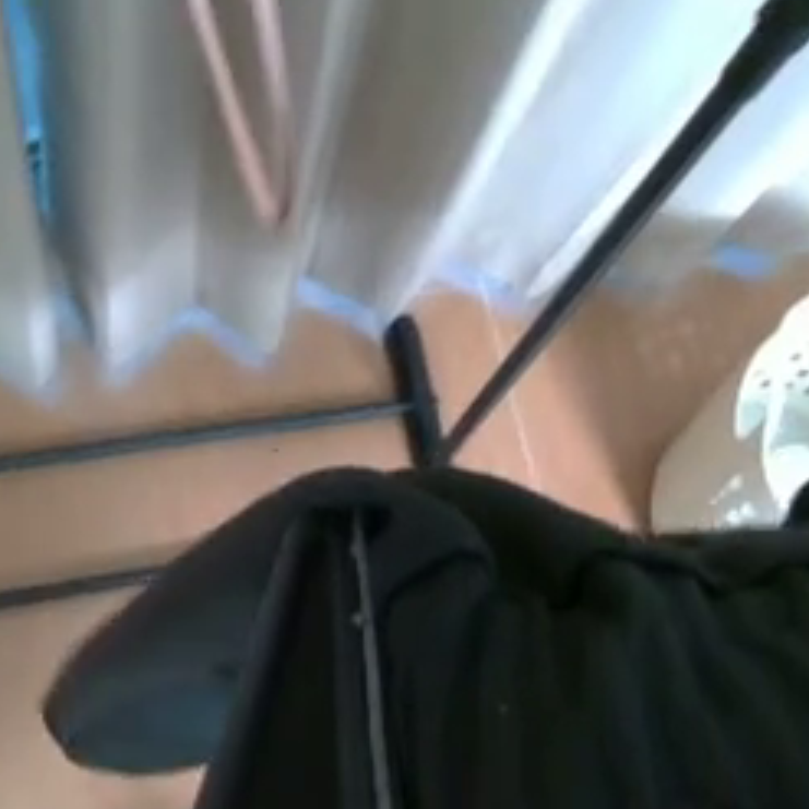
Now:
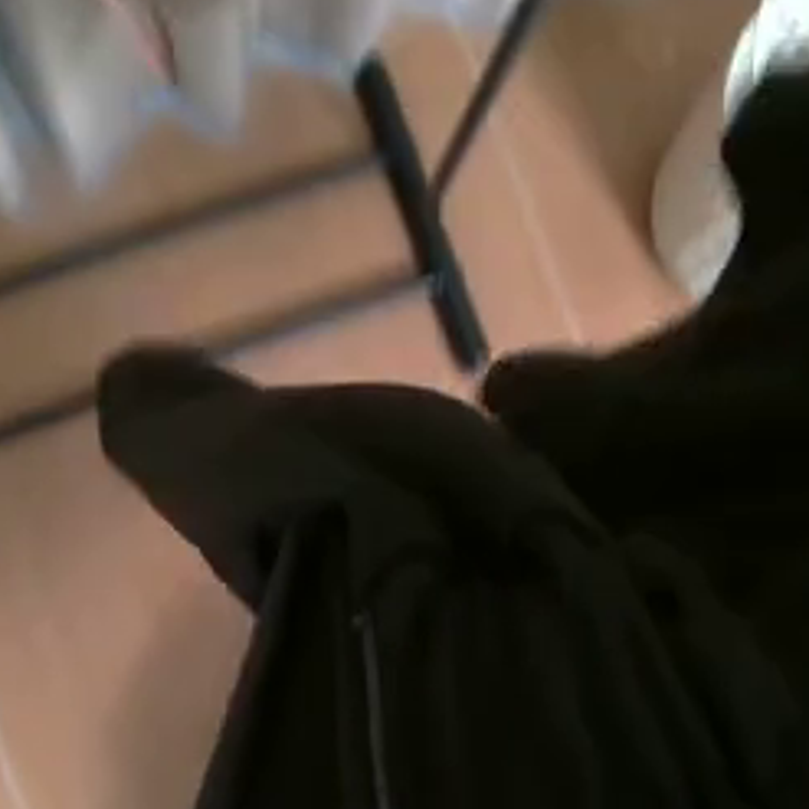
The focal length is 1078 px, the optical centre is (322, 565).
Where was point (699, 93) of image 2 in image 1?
[707, 396]
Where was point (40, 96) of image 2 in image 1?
[92, 290]
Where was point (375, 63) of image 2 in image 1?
[407, 324]
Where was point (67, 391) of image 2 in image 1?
[52, 578]
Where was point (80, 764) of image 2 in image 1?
out of view
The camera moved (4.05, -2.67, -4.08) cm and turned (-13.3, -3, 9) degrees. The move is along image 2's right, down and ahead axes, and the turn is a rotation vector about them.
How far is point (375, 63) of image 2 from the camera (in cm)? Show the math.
Match in image 1: (407, 324)
Lens distortion: small
Corrected for the turn = (407, 324) rotated by (13.3, 3, -9) degrees = (411, 24)
Disparity in y = 24 - 63 = -39 px
Pixels from centre = 24 - 565 = -541 px
Depth = (focal length * move down - pixels from centre * move ahead) / disparity = (1078 * (-2.67) - (-541) * (-4.08)) / (-39) = (-2878.26 - 2207.28) / (-39) = -5085.54 / (-39) = 130.4 cm
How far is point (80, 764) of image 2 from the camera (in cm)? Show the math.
Match in image 1: out of view, so can't triangulate
Depth: about 126.2 cm
